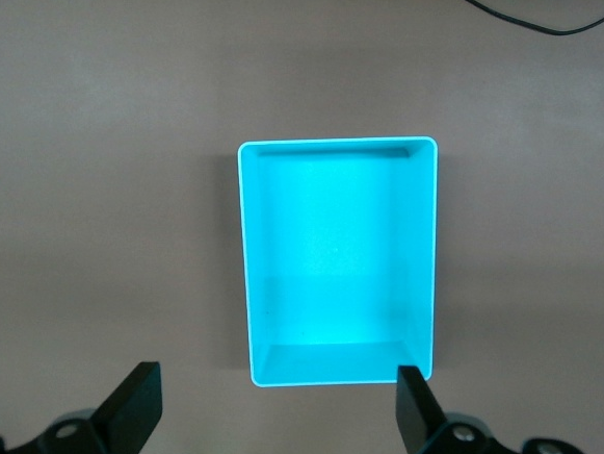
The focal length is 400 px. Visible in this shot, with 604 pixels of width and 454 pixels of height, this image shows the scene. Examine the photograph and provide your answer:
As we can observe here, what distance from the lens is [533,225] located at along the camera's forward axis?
23.51 inches

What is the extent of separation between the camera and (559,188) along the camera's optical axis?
588 millimetres

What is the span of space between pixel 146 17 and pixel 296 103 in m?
0.241

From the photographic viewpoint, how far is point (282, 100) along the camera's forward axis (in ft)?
1.885

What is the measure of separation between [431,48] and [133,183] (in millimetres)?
472

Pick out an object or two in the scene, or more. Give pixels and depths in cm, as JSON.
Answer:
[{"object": "bin", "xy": [247, 255], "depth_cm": 48.1}]

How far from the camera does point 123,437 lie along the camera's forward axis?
0.121 metres

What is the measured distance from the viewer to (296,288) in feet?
2.025

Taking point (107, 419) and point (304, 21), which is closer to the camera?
point (107, 419)

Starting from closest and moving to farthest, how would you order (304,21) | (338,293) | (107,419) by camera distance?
(107,419) < (304,21) < (338,293)

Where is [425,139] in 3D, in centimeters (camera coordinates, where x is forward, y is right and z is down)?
(46.0, 14.3, -10.1)

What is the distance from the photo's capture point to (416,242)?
566 millimetres

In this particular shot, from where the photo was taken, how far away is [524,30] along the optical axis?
1.819 feet

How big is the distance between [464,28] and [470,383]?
0.538 meters

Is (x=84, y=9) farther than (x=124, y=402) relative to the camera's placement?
Yes

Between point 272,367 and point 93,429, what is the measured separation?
1.560 ft

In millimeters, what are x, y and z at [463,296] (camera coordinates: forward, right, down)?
(616, 249, 107)

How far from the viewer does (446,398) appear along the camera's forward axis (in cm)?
64.3
